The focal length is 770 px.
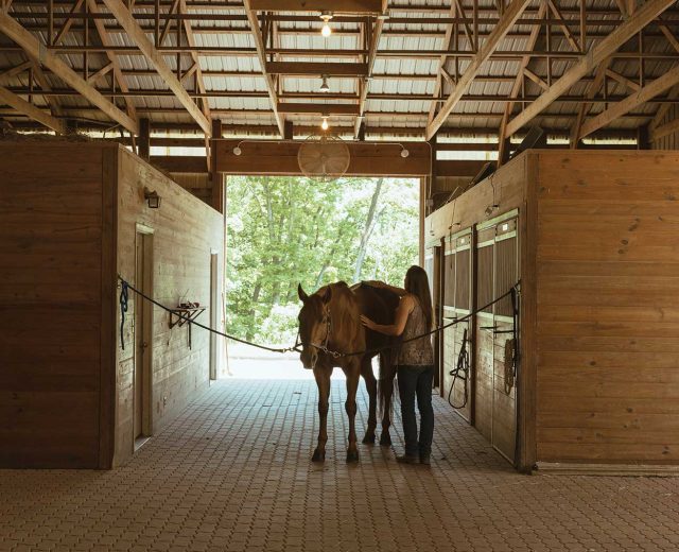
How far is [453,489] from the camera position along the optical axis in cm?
526

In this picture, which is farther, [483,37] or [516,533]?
[483,37]

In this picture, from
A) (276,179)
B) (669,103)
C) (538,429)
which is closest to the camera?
(538,429)

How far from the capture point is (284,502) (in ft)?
16.1

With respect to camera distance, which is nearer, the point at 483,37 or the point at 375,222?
the point at 483,37

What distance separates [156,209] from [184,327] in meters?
2.13

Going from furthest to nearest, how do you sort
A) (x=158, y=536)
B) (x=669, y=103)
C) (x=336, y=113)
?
(x=669, y=103)
(x=336, y=113)
(x=158, y=536)

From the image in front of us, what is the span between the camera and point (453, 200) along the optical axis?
32.0ft

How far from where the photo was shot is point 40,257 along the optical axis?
227 inches

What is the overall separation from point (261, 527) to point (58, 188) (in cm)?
301

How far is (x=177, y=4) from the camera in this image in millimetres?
10727

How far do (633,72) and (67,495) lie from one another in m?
10.9

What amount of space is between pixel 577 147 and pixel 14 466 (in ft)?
35.2

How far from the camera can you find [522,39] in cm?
1179

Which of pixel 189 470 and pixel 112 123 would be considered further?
pixel 112 123

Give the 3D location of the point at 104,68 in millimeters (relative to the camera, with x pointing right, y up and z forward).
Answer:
(-3528, 3114, 11500)

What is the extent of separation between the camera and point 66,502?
480 centimetres

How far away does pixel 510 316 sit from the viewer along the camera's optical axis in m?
6.14

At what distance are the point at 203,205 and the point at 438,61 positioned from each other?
4.60m

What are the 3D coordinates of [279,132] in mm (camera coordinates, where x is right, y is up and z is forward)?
(-1069, 2563, 13656)

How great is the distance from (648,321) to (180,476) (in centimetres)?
367

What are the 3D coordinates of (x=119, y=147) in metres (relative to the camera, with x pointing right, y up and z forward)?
(-1.66, 0.97, 5.79)

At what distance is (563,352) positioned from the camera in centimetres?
575
